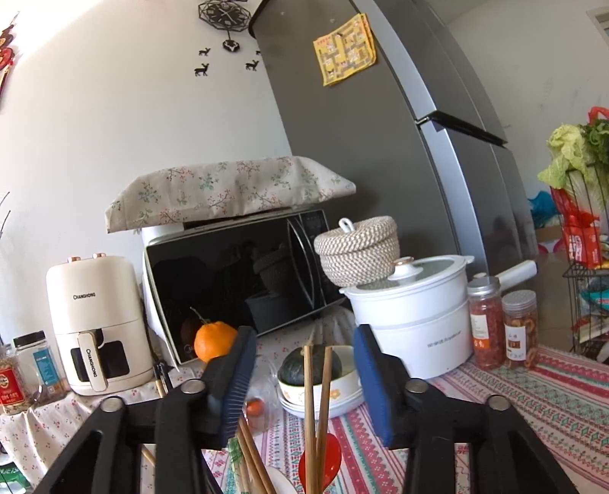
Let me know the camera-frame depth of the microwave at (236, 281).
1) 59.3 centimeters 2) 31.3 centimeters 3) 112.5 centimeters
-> 1
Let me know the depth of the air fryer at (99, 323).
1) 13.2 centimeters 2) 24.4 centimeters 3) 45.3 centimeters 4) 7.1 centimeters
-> 3
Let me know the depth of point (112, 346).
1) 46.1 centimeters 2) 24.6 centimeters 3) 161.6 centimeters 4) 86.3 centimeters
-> 1
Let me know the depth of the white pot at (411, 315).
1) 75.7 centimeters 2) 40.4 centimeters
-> 2
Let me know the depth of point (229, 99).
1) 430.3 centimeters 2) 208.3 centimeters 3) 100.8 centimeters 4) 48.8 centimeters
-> 3
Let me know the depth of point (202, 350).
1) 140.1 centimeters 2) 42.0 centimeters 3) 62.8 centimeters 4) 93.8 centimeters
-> 2
